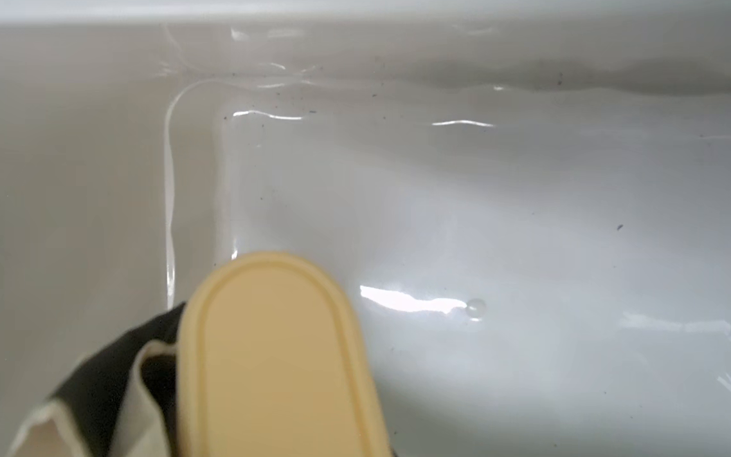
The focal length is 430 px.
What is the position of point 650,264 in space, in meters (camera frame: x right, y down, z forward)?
(0.108, 0.012, 0.203)

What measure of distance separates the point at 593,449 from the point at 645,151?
0.403 ft

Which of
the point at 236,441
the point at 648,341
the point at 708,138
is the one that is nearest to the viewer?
the point at 236,441

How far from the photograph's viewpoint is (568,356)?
8.45 inches

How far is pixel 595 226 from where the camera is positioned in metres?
0.200

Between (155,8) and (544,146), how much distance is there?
0.169m

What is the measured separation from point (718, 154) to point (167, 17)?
0.673ft

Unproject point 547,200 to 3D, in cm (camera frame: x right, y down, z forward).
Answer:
(7.0, -1.2, 19.7)

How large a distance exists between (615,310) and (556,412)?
0.050 m

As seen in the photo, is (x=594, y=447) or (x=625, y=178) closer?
(x=625, y=178)

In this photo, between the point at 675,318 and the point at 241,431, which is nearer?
the point at 241,431

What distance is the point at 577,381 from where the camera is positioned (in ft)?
0.715

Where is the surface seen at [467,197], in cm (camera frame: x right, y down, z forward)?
(4.0, -1.3, 19.6)

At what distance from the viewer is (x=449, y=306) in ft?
0.686

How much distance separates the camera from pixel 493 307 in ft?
0.688

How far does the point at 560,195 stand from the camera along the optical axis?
19.6 cm

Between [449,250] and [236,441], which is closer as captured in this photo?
[236,441]

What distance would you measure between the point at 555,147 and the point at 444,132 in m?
0.042

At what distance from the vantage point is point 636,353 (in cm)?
21.4

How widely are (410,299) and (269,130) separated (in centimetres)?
9.5

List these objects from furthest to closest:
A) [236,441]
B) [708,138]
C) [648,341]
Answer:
1. [648,341]
2. [708,138]
3. [236,441]

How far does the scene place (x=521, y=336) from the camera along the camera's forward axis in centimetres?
21.3

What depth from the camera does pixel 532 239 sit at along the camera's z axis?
0.201 m
